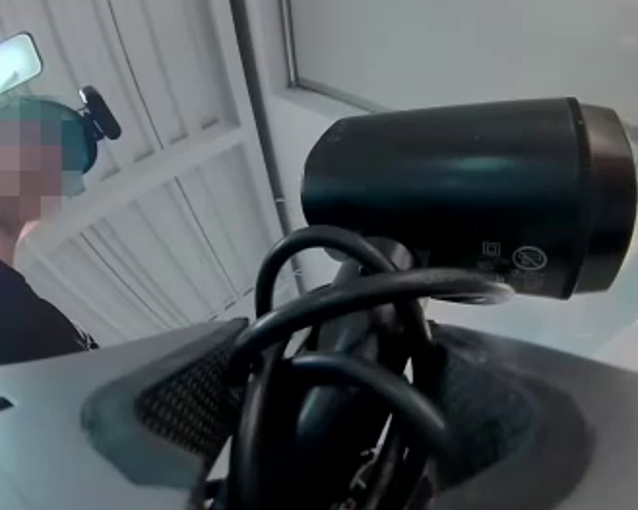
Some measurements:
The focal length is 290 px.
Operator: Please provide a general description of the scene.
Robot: A black hair dryer with its cord looped around it is seen up close, between two grey gripper fingers with dark textured pads. A person wearing a cap and a dark top is partly visible at the left edge. Behind them are a pale ribbed ceiling and light-coloured walls.
Operator: Identify the one closer to the camera: the dryer located at x=462, y=191 or the surface at x=237, y=148.
Robot: The dryer located at x=462, y=191 is closer.
Operator: The surface at x=369, y=76 and the dryer located at x=462, y=191: distance? Report lengths in cm.
Robot: Estimated: 129 cm.
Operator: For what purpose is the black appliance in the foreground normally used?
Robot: It is normally used to dry hair with blown air.
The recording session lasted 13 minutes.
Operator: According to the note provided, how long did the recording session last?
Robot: 13 minutes
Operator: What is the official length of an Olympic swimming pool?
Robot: 50 metres
Operator: What's the depth to the surface at x=243, y=303? Report lengths in cm.
Robot: 276 cm from the camera.
Operator: Estimate how far from the lens the surface at x=225, y=163 is. Report lengths in cm.
Robot: Roughly 180 cm.
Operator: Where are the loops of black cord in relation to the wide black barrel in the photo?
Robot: Mostly under the barrel
